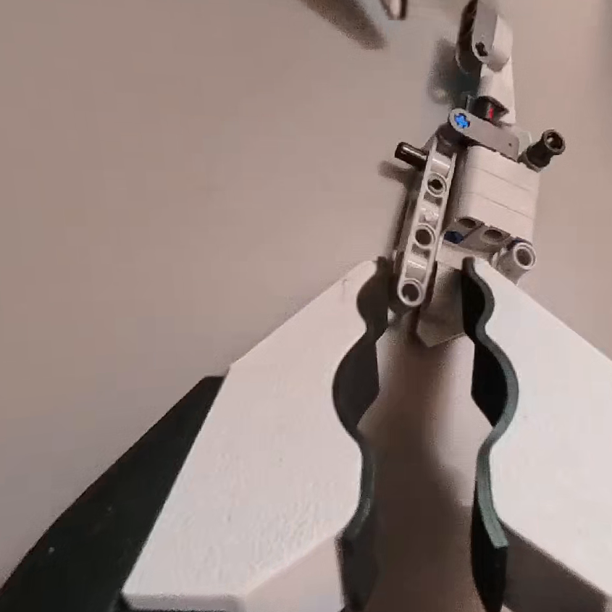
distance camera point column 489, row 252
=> The camera is 15 cm from point column 489, row 252.
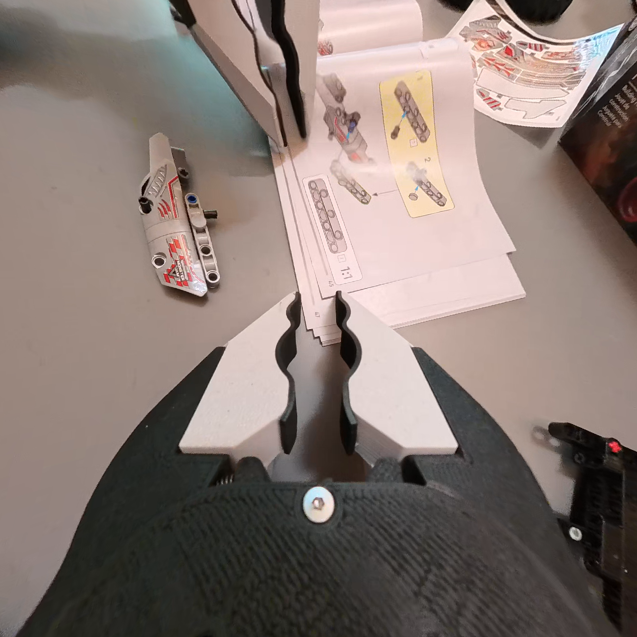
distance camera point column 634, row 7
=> The camera is 24 cm from point column 634, row 7.
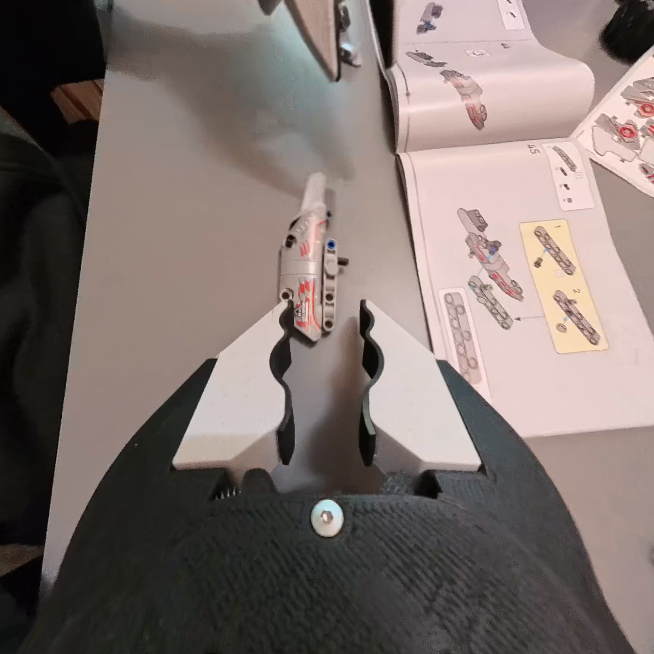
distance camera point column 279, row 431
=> The camera is 7 cm from point column 279, row 431.
